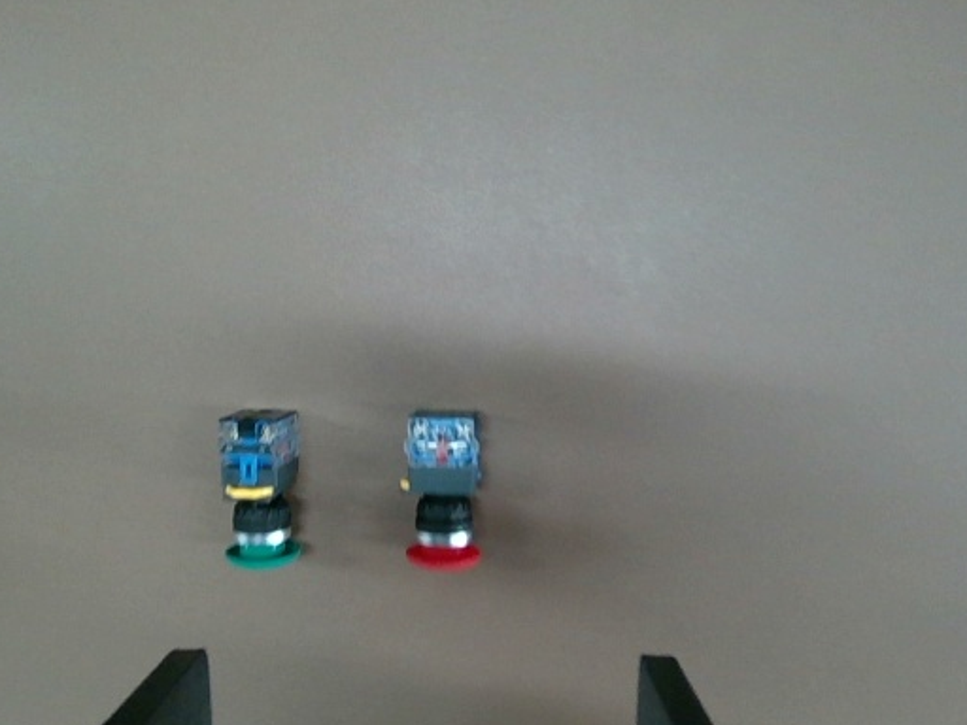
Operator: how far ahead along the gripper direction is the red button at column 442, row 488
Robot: Still 198 mm.
